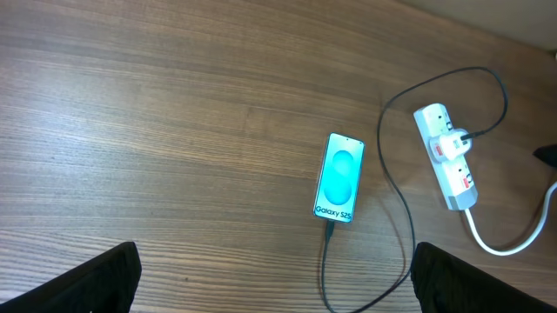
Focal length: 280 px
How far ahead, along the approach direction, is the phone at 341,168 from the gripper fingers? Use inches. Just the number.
14

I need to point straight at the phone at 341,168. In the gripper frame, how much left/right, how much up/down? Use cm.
right 11, then down 16

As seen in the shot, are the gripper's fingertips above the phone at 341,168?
no

